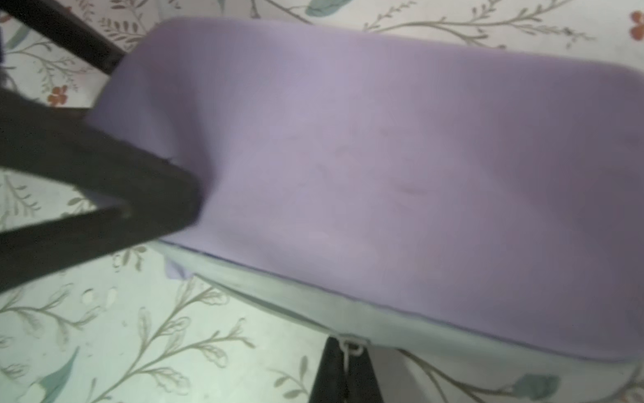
> How far from the camera would you say the point at column 135, row 367 is?
12.1 centimeters.
> How far from the camera would you say the point at column 115, row 231 is?
6.9 centimeters.
> How far is the point at column 264, row 314 from where the picture was taken?
11.4 centimeters.
> Camera distance of the point at column 44, row 302?
13.9 centimeters.
> If I'm looking through this camera, how far away is the point at column 224, row 235?
7.7 centimeters.
> Report the depth value at the point at column 49, row 253.
6.3 centimeters.
> How far away does the point at column 376, row 120 sit from the point where this was shot?
8.2 centimeters.
